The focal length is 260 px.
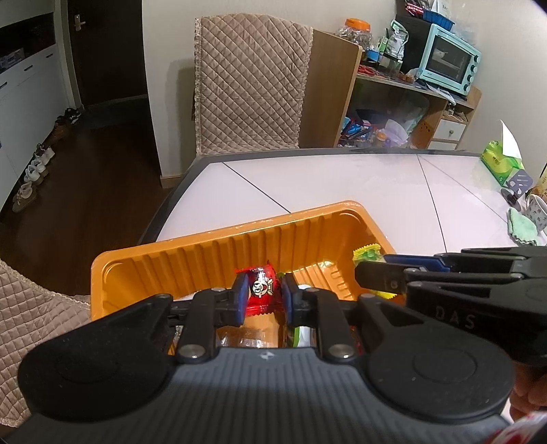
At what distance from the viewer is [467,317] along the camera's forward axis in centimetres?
6.8

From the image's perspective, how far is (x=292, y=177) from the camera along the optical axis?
0.394 m

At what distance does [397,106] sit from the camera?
1209 mm

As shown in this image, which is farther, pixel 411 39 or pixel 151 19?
pixel 411 39

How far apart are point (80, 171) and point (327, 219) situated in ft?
6.231

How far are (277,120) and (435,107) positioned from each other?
0.812 m

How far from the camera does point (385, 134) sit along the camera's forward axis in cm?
108.3

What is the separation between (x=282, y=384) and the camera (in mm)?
49

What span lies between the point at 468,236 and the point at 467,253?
12.21 inches

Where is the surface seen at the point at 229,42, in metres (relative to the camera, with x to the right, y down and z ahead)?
(-0.132, -0.614, 0.746)

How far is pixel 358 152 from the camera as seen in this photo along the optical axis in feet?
1.553

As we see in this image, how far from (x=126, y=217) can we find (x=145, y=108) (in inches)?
55.79

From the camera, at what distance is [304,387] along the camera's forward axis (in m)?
0.047

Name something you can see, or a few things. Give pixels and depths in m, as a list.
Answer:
- white table (342, 184): 0.396 m
- orange tray (219, 246): 0.222 m
- teal oven (448, 61): 0.862 m
- red snack packet (261, 289): 0.142 m

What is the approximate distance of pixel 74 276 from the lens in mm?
967

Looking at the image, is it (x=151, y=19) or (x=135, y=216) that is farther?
(x=135, y=216)

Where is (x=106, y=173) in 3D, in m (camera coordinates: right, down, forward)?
(-1.093, -0.290, 1.479)
